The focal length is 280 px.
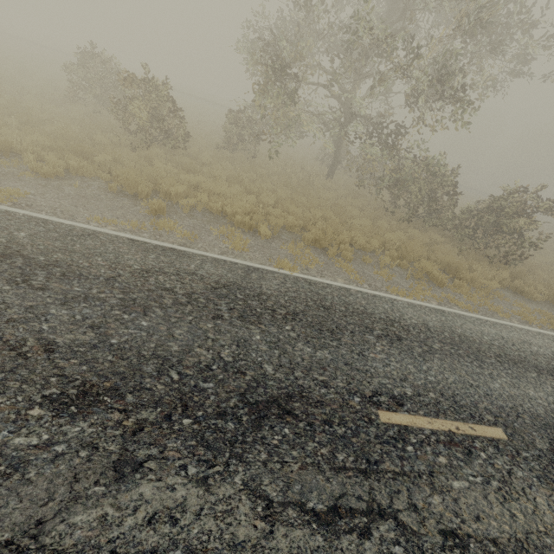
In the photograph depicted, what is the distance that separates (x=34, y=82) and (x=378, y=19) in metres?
19.6

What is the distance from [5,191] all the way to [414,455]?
9695 mm

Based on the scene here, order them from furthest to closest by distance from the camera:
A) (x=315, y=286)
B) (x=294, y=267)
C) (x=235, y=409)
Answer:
(x=294, y=267)
(x=315, y=286)
(x=235, y=409)

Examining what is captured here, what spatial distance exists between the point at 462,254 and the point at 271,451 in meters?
13.8

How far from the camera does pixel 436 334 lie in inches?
251

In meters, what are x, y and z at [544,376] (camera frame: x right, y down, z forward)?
(5.93, 2.20, 6.15)

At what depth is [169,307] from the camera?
4.63 m

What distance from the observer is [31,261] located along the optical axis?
4633mm

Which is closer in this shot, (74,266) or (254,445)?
(254,445)

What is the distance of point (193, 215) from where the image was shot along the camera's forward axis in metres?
8.43

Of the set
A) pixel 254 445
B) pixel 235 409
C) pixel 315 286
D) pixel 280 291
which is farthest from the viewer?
pixel 315 286

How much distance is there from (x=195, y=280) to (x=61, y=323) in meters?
2.21

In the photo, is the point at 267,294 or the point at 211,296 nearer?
the point at 211,296

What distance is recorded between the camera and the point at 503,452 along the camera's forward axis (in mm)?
4117

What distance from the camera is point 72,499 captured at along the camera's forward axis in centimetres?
242

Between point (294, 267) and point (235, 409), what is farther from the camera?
point (294, 267)

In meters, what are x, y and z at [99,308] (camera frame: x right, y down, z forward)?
(-2.70, 0.48, 4.20)

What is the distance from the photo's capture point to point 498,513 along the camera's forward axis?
11.0ft

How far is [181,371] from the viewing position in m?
3.71

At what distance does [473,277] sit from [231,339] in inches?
394

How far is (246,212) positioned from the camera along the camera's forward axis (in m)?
9.34

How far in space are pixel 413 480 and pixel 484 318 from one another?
6301 millimetres
